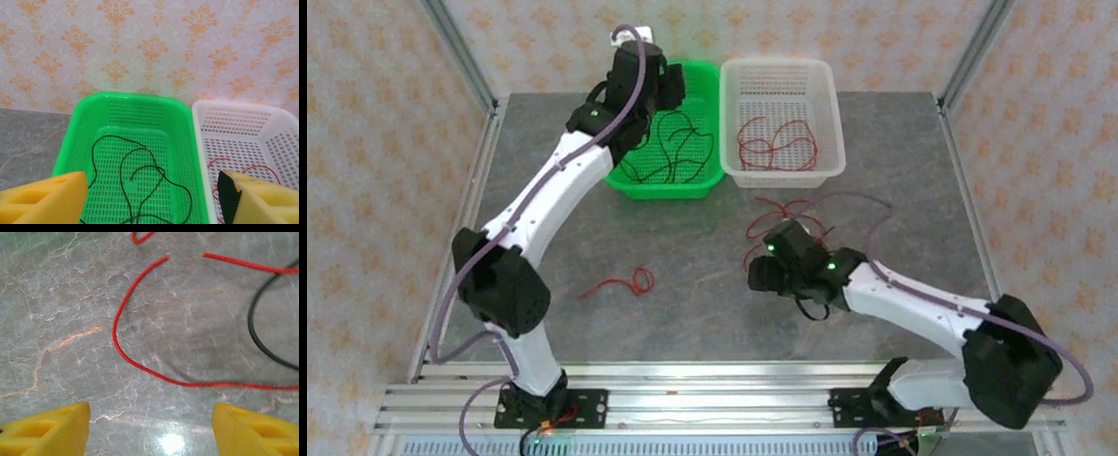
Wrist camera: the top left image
Need the closer of point (x=200, y=100) and point (x=207, y=65) to the camera.
point (x=207, y=65)
What depth would a depth sensor at the camera report for the far-edge green basket @ (x=130, y=97), in millimetres? Digits only.
435
Estimate the camera's range to point (x=15, y=134). (Unit: millimetres) Digits only.
443
is point (x=285, y=7) closer than 200 mm to the camera
(yes/no)
No.
Point (x=39, y=120) — depth, in millimetres? Digits only.
477
Camera-to-point (x=120, y=156) range, in millimetres? Digits only.
433
Give an estimate of the distance between the far-edge green basket @ (x=130, y=97) and point (x=285, y=7). (Unit: millimetres) Digits only.
325
